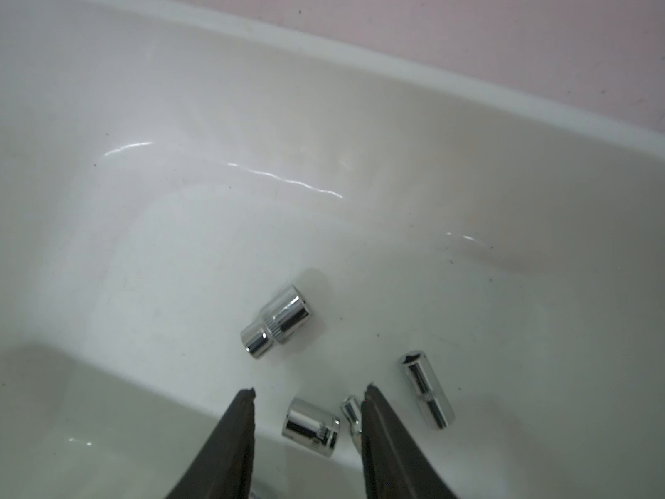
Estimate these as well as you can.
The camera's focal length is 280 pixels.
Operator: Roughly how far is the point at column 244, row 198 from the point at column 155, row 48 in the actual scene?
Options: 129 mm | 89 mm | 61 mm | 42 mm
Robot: 61 mm
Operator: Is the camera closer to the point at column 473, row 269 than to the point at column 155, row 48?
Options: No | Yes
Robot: No
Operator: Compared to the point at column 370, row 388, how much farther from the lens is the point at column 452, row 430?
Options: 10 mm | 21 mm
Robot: 21 mm
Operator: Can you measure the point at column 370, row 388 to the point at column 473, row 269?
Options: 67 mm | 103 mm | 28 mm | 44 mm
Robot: 67 mm
